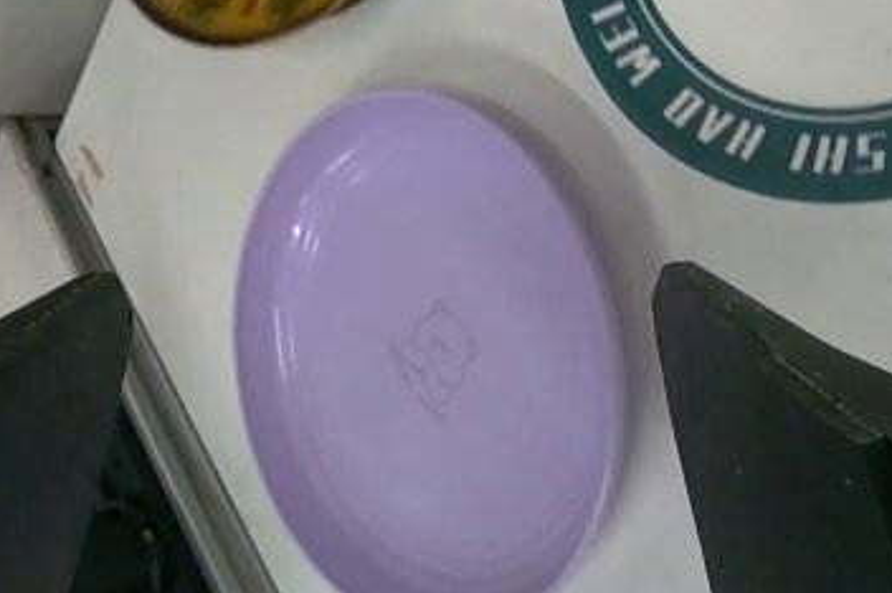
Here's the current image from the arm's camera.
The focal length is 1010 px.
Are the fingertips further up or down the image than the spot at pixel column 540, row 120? down
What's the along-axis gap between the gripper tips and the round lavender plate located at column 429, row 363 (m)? 0.103 metres
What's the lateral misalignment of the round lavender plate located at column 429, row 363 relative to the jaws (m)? 0.007 metres right
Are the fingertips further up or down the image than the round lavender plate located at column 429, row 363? up
